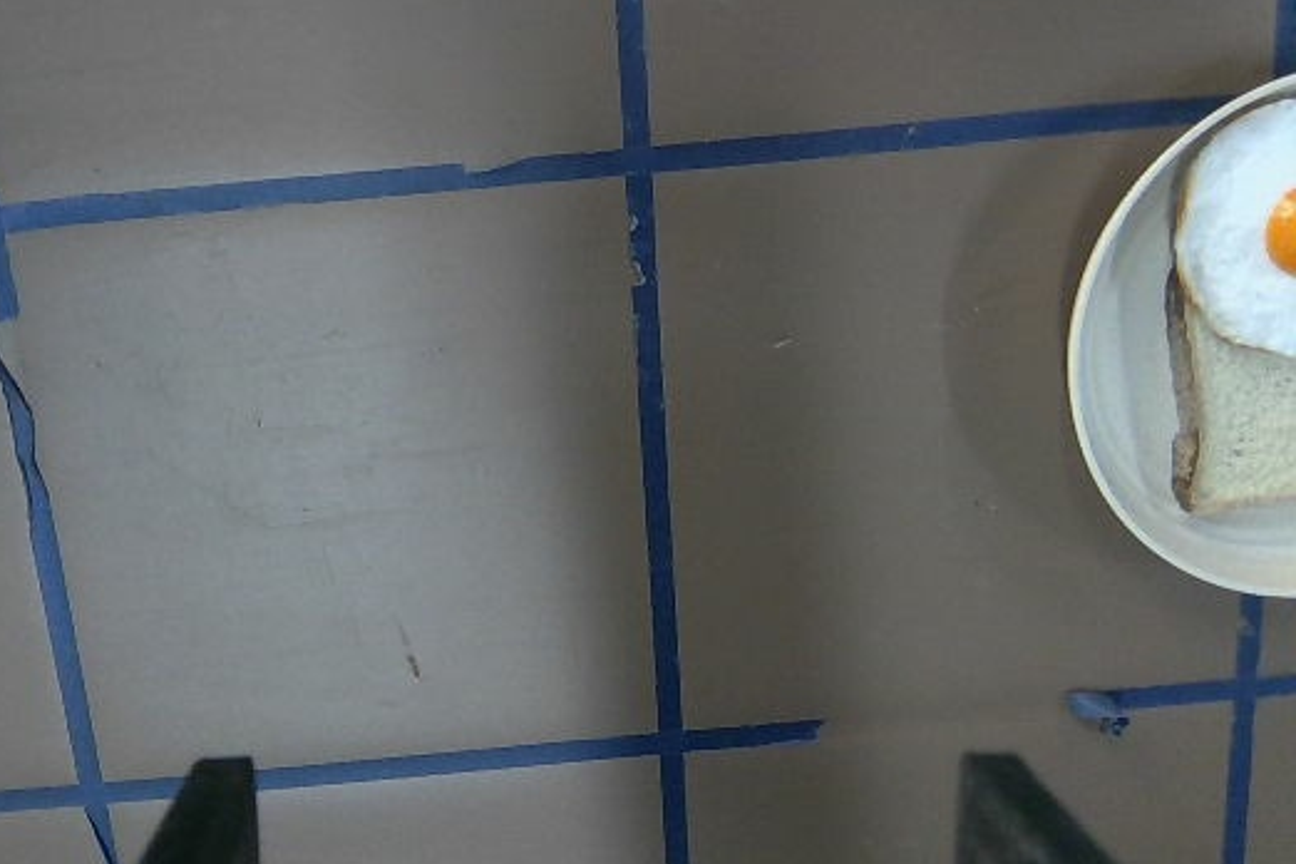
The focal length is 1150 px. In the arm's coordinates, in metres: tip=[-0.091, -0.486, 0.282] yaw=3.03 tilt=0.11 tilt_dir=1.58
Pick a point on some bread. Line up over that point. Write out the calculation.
Bread: at (1232, 391)
Where the gripper would land: (530, 360)
Error right in the image ≈ 0.261 m
Error up in the image ≈ -0.010 m
Image right, in the arm's axes = (cos(yaw), sin(yaw)) = (cos(3.03), sin(3.03)) = (-0.994, 0.111)
Image up, in the arm's axes = (-sin(yaw), cos(yaw)) = (-0.111, -0.994)
Move = error right · image right + error up · image up = 0.261 · (-0.994, 0.111) + (-0.010) · (-0.111, -0.994) = (-0.258, 0.039) m
Goal = tip + move = (-0.091, -0.486) + (-0.258, 0.039) = (-0.349, -0.447) m
Length of the move = √((-0.258)² + 0.039²) = 0.261 m
Lined up before moving (within 0.02 m)? 0.261 ≥ 0.02, so no
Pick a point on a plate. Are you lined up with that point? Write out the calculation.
Plate: at (1123, 391)
Where the gripper would land: (530, 360)
Error right in the image ≈ 0.224 m
Error up in the image ≈ -0.011 m
Image right, in the arm's axes = (cos(yaw), sin(yaw)) = (cos(3.03), sin(3.03)) = (-0.994, 0.111)
Image up, in the arm's axes = (-sin(yaw), cos(yaw)) = (-0.111, -0.994)
Move = error right · image right + error up · image up = 0.224 · (-0.994, 0.111) + (-0.011) · (-0.111, -0.994) = (-0.221, 0.036) m
Goal = tip + move = (-0.091, -0.486) + (-0.221, 0.036) = (-0.312, -0.450) m
Length of the move = √((-0.221)² + 0.036²) = 0.224 m
Lined up (within 0.02 m)? 0.224 ≥ 0.02, so no
